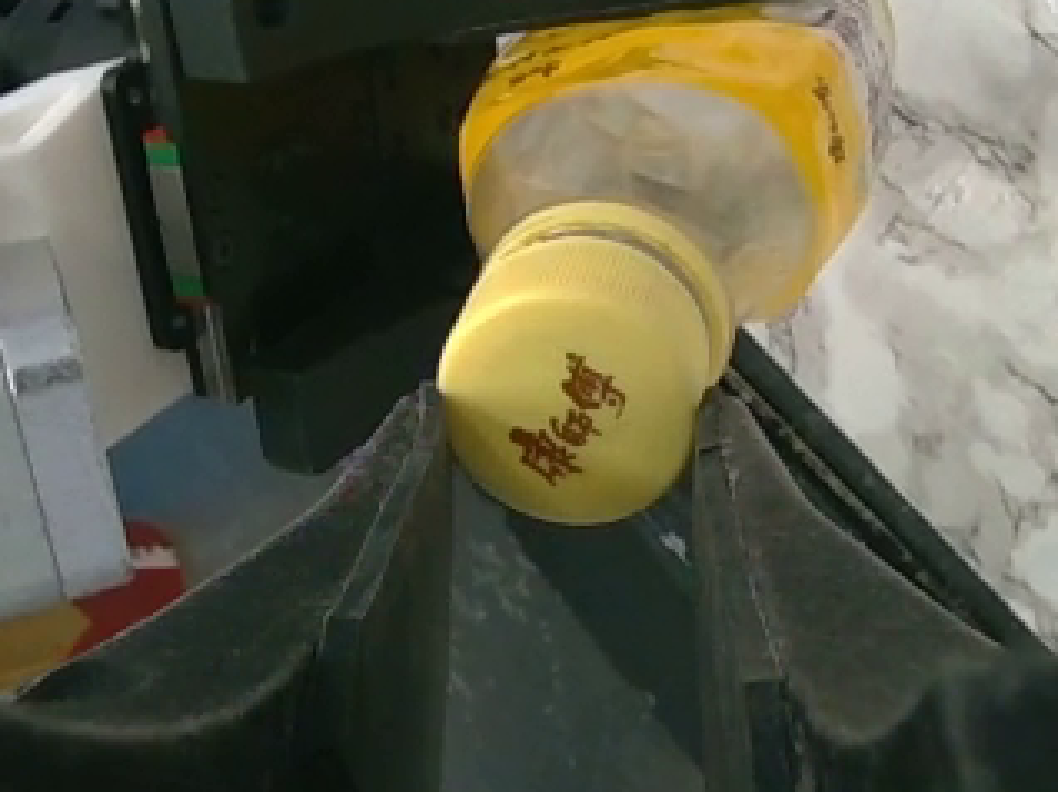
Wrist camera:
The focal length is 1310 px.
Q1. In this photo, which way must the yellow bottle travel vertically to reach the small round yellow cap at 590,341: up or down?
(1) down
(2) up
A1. 1

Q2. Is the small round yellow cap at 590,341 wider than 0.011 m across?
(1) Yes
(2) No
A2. 1

